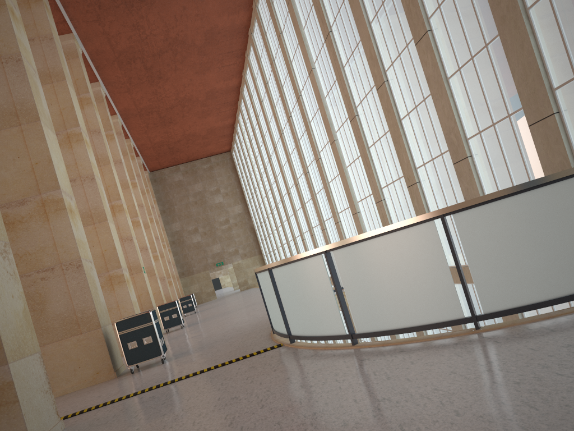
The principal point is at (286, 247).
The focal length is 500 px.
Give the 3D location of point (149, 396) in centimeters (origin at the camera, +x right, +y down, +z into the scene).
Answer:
(-264, 286, 956)

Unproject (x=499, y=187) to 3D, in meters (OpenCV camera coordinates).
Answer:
(5.28, -1.50, 12.34)

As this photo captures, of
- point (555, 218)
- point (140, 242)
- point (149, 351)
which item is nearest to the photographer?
point (555, 218)

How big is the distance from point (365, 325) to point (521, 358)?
3.11 m

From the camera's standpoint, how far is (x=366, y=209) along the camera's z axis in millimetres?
21937

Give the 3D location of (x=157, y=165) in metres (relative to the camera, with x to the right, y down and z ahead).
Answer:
(-15.50, -9.81, 59.26)

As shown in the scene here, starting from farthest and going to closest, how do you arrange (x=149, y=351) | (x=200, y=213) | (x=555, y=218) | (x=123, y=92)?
(x=200, y=213) → (x=123, y=92) → (x=149, y=351) → (x=555, y=218)

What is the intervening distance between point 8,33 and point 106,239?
863 centimetres

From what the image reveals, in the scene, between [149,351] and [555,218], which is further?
[149,351]

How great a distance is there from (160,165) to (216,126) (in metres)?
11.8

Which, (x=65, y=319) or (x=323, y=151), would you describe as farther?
(x=323, y=151)

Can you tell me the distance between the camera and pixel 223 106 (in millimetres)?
46174

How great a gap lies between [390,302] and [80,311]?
32.3 ft

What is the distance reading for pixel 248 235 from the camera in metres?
62.5

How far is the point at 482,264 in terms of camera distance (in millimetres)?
6765

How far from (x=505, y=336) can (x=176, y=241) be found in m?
57.3

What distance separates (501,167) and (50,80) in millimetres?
18212

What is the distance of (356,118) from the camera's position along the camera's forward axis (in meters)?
19.6

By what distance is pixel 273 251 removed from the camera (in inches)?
2059

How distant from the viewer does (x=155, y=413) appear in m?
7.90

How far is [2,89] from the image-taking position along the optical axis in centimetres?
1419

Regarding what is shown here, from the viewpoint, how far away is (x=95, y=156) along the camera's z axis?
27256mm

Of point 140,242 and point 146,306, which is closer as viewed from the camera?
point 146,306
